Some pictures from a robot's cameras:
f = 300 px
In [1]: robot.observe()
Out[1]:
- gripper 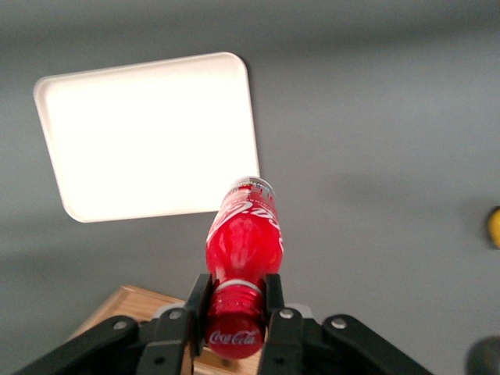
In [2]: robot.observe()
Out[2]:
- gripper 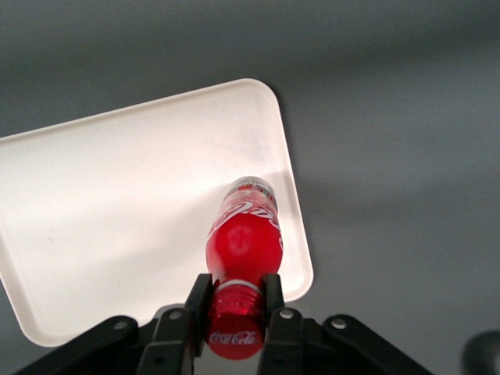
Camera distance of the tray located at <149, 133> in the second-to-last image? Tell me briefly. Roughly 53.5 centimeters.
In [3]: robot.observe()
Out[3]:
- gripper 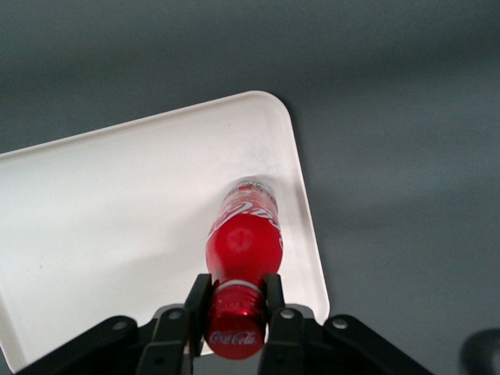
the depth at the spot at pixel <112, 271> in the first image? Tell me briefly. The depth is 60.9 centimeters.
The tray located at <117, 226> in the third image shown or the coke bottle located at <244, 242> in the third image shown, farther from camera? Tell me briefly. That would be the tray.
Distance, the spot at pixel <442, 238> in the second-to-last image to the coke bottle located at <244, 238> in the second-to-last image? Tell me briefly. I get 30.9 centimeters.
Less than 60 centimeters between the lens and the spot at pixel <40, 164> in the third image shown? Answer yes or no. Yes
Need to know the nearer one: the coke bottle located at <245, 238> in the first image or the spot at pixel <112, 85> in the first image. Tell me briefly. That's the coke bottle located at <245, 238> in the first image.
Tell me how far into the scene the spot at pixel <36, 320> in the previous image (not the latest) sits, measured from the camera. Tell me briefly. 38.9 centimeters, roughly.
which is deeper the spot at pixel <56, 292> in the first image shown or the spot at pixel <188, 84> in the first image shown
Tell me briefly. Farther: the spot at pixel <56, 292> in the first image shown
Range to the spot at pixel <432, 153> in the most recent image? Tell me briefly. Depth: 30.5 centimeters.
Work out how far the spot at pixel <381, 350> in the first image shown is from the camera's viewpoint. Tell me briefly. Around 8.8 centimeters.
